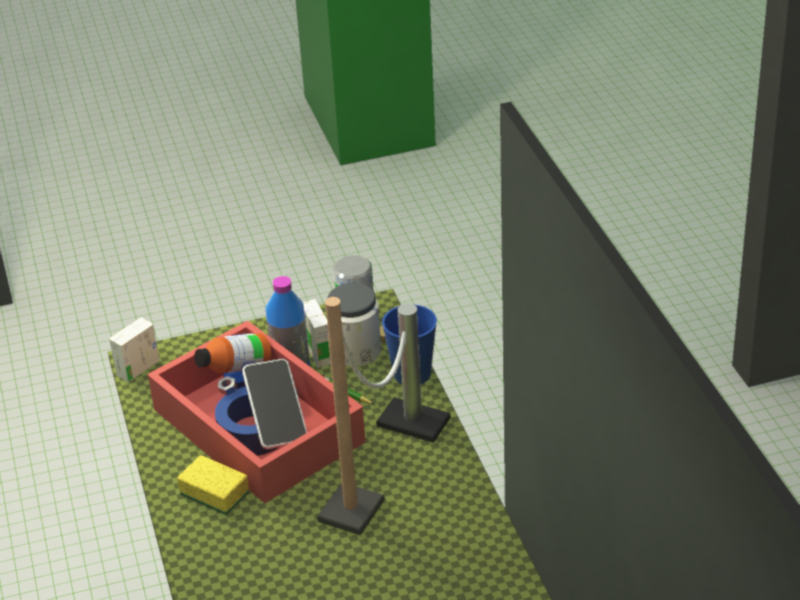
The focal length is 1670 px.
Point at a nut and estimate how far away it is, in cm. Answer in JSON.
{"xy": [225, 383], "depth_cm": 267.6}
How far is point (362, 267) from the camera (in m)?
2.801
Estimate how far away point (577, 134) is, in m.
4.626
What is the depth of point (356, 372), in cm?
240.1
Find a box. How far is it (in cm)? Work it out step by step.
Location: (317, 334)
Edge pixels: (314, 300), (321, 366)
Size in the image = √((321 - 314)² + (366 - 300)²) = 66 px
Real size ≈ 11.2 cm
Distance = focal length × real size / size in the image = 1670 × 11.2 / 66 = 283.4 cm
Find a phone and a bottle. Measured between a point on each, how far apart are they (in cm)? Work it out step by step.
Phone: at (274, 403), depth ≈ 261.3 cm
Bottle: at (287, 319), depth ≈ 269.9 cm
Difference across the image ≈ 13.1 cm
Depth difference = 269.9 - 261.3 = 8.6 cm
Straight-line distance = √(difference across the image² + depth difference²) = √(13.1² + 8.6²) = 15.7 cm
